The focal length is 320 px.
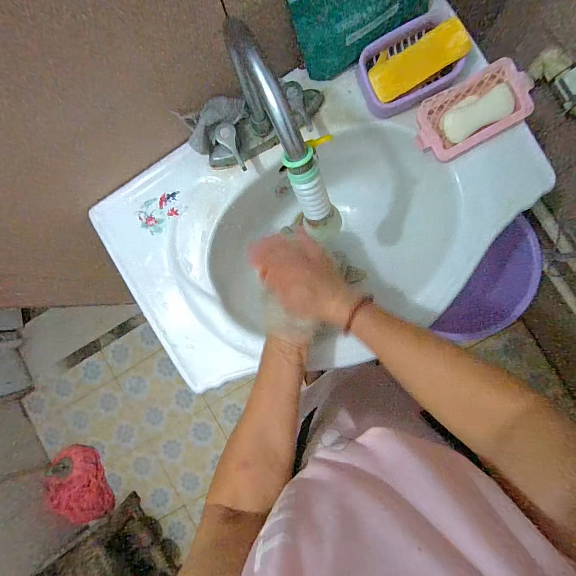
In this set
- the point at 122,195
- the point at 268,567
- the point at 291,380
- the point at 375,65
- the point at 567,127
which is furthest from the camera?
the point at 567,127

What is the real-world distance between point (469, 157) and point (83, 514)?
66.27 inches

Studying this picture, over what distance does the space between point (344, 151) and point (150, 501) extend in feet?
4.64

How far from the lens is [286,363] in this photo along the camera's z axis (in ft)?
1.22

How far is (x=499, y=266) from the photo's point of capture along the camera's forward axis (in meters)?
0.85

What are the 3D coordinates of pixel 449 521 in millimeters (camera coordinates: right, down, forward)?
(111, 160, 216)

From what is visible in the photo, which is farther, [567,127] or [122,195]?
[567,127]

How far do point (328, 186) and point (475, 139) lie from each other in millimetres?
236

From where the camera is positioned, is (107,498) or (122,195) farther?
(107,498)

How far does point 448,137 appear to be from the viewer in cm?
42.7

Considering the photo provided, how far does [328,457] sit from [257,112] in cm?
42.3

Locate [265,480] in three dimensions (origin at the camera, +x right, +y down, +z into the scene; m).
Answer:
(-0.023, 0.193, 0.315)

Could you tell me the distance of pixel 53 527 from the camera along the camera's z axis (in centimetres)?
119.6

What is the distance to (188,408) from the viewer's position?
1.27 m

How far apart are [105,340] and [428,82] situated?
1400 mm

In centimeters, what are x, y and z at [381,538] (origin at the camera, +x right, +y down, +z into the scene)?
(6.4, 17.2, 21.7)

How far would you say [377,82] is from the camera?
420 mm

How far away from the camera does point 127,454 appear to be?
1280mm

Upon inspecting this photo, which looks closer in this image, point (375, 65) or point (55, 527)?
point (375, 65)

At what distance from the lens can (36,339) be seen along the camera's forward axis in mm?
1328

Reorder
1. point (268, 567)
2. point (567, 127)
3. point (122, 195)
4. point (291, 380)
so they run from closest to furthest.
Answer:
point (268, 567) → point (291, 380) → point (122, 195) → point (567, 127)

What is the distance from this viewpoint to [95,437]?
1283mm

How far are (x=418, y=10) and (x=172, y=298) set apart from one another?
519 millimetres
